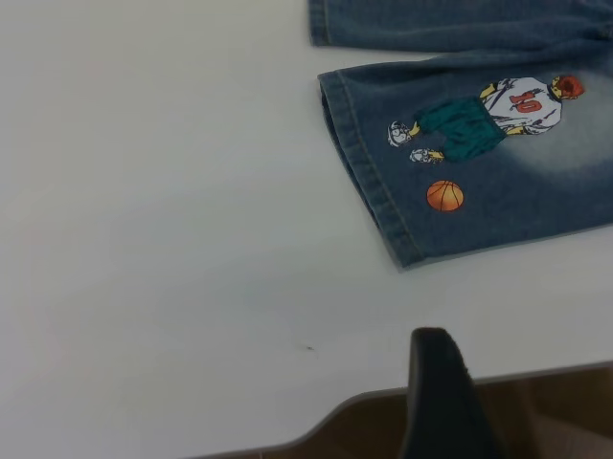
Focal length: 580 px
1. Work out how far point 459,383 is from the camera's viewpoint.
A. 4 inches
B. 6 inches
A.
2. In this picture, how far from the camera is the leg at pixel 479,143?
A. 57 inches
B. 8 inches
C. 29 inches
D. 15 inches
D.
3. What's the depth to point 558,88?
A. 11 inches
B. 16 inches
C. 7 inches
B.
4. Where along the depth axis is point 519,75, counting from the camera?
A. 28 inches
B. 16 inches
B.
